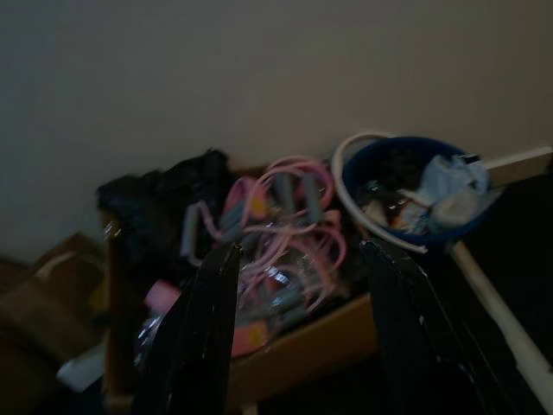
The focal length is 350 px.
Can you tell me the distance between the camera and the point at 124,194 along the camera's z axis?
70.8cm

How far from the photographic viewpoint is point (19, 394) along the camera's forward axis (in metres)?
0.865

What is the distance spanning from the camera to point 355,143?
0.848m

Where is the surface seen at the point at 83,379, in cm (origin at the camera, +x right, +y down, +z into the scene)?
(-50.0, 43.7, 90.6)

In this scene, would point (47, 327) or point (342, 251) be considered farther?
point (47, 327)

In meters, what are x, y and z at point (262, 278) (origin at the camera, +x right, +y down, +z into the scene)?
(-0.032, 0.131, 0.653)

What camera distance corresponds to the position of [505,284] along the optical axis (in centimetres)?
88.5

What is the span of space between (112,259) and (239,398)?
38.3 centimetres

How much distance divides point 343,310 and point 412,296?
0.549 meters

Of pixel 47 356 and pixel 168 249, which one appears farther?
pixel 47 356

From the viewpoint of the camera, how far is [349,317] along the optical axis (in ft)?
2.025

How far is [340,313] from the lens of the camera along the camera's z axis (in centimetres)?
59.6

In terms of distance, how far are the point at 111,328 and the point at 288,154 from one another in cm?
52.2

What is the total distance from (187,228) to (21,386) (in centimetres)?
61.8

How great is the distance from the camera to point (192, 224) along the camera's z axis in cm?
69.7

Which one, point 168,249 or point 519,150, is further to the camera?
point 519,150

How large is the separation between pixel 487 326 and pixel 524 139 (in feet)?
1.704

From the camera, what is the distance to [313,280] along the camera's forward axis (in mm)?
620

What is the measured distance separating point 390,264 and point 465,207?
2.370 feet

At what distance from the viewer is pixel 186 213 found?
0.716 metres

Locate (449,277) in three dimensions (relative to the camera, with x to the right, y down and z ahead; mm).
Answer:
(441, 183, 923)
